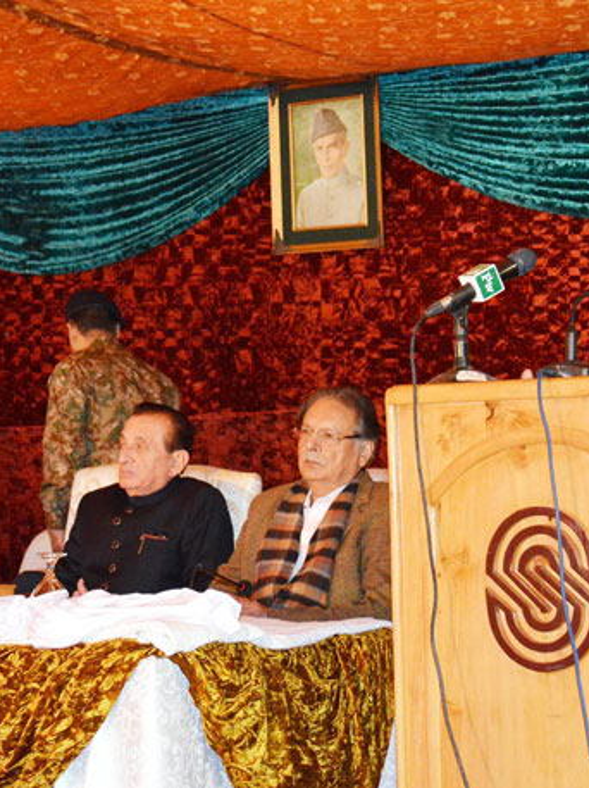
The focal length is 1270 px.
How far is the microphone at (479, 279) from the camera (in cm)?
213.1
